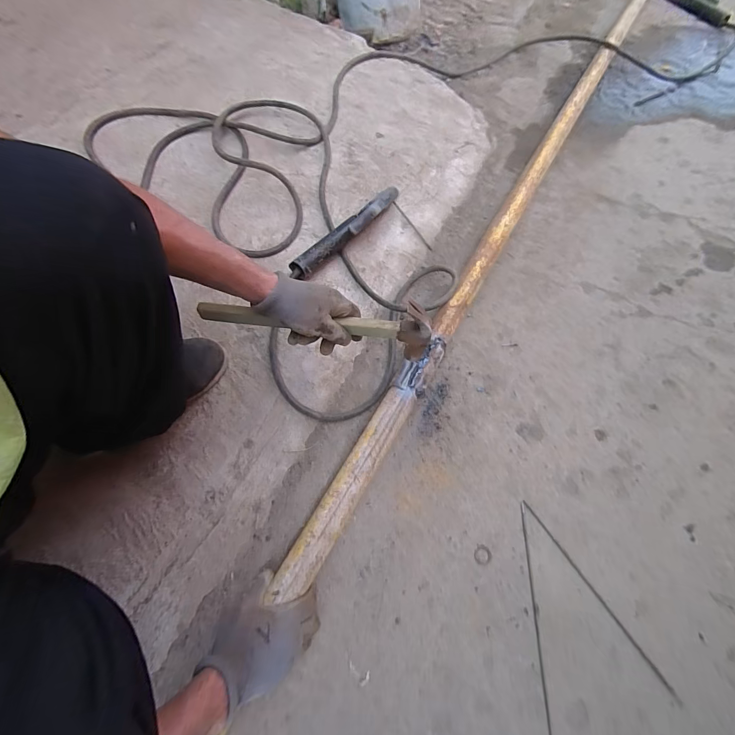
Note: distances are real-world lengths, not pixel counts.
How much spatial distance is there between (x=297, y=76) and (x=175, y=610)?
1.159m

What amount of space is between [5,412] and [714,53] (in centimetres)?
200.2

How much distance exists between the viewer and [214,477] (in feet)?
1.968

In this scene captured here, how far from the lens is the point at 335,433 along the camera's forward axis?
0.660m

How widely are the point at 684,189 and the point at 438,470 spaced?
94.6 centimetres

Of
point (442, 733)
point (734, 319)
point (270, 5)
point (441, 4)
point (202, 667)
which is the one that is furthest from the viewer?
point (441, 4)

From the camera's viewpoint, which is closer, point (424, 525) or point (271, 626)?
point (271, 626)

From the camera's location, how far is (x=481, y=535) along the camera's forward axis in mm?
582

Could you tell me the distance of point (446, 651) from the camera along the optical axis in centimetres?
52.3

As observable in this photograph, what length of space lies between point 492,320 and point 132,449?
0.687m

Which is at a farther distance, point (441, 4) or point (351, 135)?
point (441, 4)

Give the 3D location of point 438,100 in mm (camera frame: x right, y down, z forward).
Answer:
(188, -706, 958)

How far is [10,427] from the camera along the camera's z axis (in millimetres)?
268

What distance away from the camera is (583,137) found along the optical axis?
0.996m

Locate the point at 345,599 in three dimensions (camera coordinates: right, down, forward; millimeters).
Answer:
(-31, 342, 556)

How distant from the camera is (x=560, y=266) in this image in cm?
81.0

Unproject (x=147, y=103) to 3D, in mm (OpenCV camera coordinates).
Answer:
(-492, -593, 824)

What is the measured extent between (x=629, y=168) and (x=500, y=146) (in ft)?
1.087

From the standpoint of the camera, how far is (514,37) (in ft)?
4.001

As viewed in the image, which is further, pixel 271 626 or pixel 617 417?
pixel 617 417

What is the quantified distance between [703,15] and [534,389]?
1.659 meters

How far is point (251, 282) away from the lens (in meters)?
0.450

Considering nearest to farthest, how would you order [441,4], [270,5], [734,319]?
[734,319] < [270,5] < [441,4]
